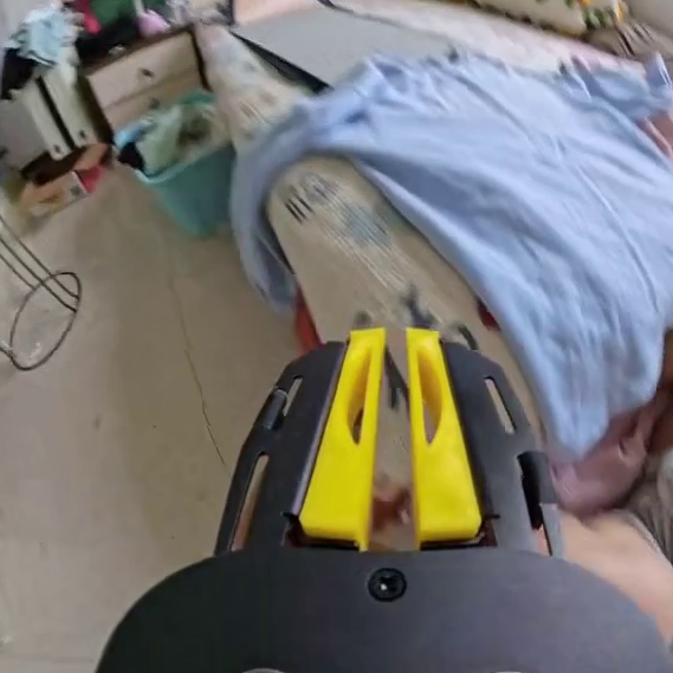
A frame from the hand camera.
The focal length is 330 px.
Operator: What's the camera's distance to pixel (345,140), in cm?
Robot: 33.9
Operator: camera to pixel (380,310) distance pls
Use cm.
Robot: 26.4
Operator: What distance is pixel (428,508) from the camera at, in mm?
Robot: 63
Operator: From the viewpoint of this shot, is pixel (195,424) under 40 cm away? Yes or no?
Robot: No.
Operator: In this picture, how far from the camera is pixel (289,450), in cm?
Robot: 7.9
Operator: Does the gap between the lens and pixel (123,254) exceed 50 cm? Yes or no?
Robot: Yes.
